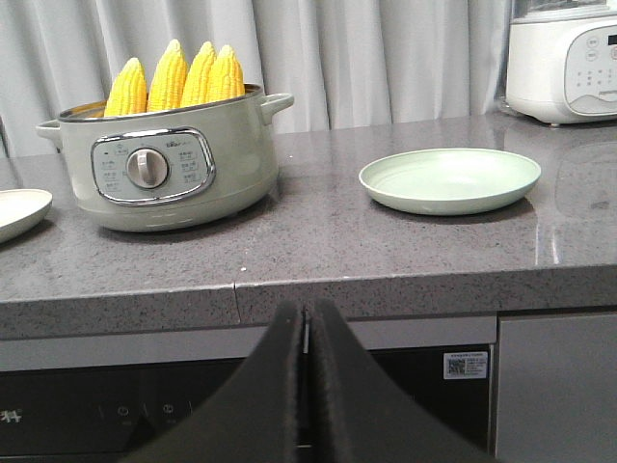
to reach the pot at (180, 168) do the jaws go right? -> no
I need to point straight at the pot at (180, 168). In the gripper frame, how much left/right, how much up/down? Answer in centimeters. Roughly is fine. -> 13 centimeters left / 6 centimeters down
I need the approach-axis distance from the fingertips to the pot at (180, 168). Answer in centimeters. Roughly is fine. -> 38 centimeters
